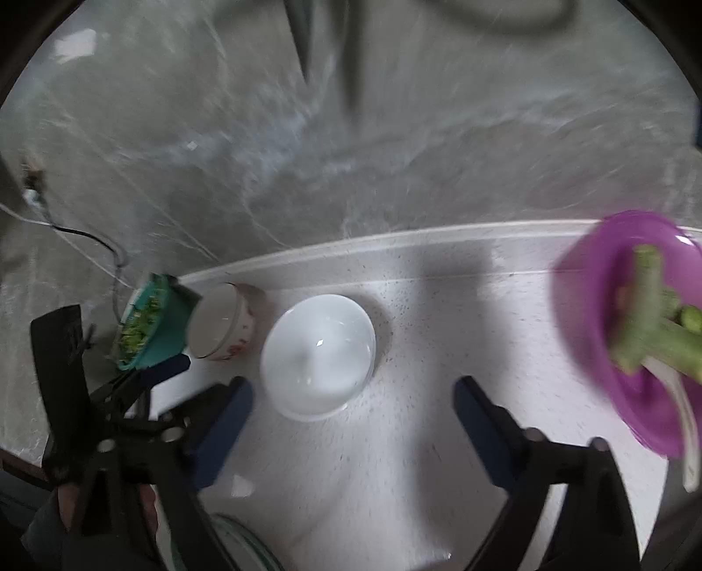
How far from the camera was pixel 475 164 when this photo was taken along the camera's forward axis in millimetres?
169

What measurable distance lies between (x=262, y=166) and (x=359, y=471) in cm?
29.2

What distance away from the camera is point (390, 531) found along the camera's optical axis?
176 millimetres

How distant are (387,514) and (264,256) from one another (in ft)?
1.066

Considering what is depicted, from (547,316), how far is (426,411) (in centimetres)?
15.0

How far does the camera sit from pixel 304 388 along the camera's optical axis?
0.284 meters

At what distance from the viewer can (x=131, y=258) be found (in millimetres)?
394

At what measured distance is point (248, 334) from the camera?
0.329m

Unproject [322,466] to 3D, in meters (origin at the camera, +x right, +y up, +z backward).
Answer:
(-0.029, -0.163, -0.234)

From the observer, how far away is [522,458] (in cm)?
6.0

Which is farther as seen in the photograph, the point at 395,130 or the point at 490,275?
the point at 490,275

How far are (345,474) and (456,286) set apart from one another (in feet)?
0.726

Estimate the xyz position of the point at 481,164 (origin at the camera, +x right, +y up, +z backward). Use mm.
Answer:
(98, 106, -167)

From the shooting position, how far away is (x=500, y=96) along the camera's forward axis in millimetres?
114

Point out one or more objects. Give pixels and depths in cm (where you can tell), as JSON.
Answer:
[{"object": "purple bowl", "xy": [598, 322]}, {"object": "patterned bowl", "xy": [223, 323], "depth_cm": 33.0}, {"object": "white bowl", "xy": [319, 356], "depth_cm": 30.0}, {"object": "teal bowl", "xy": [149, 320], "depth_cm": 38.6}]

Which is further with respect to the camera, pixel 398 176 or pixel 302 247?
pixel 302 247

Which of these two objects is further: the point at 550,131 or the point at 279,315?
the point at 279,315

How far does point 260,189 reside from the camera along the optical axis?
0.759 ft
